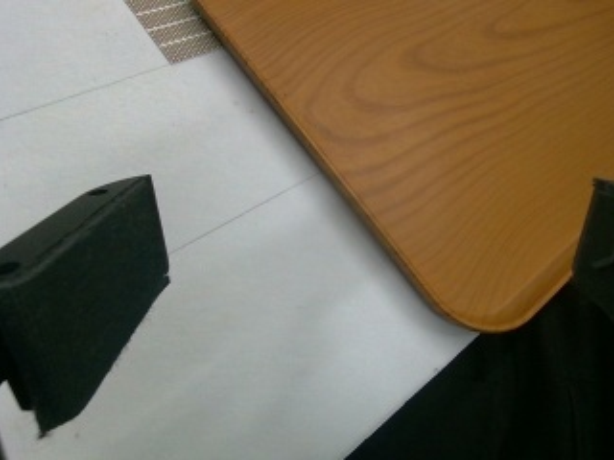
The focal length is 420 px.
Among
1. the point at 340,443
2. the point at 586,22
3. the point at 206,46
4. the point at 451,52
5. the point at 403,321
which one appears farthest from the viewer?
the point at 586,22

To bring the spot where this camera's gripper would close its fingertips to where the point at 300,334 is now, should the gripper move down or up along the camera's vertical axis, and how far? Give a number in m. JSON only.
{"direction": "down", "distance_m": 0.048}

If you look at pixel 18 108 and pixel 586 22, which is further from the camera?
pixel 586 22

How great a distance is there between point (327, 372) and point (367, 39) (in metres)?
0.19

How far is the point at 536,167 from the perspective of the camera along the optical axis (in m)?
0.23

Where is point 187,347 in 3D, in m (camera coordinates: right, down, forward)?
(-0.046, 0.045, 0.164)

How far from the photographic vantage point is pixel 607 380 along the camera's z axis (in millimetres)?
191

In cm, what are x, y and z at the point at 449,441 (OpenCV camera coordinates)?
(5.9, 8.7, 16.6)

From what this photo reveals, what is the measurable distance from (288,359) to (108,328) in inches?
4.10

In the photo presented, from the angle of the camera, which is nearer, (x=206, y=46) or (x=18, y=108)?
(x=18, y=108)

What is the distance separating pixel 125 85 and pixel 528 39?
0.843 ft

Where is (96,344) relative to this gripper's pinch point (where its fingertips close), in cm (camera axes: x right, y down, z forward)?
(-4.8, 2.3, -3.6)

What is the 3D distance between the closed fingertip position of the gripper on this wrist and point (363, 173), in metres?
0.10

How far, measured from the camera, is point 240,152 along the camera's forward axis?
0.675 ft

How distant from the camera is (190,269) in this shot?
17.7 centimetres

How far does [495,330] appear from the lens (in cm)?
17.5

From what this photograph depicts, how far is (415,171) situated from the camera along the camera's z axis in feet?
0.70

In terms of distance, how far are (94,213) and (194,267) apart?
0.356ft

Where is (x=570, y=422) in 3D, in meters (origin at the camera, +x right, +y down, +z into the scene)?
(0.123, 0.090, 0.184)

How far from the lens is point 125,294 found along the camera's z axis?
0.257 feet

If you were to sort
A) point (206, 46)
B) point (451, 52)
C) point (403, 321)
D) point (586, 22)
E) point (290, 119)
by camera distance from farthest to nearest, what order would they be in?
point (586, 22)
point (451, 52)
point (206, 46)
point (290, 119)
point (403, 321)

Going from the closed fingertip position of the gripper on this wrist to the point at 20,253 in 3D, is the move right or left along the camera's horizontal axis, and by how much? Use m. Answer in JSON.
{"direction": "left", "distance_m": 0.054}

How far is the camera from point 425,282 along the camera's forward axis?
183 mm

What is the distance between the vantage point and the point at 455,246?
199 millimetres

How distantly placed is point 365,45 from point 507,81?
0.308ft
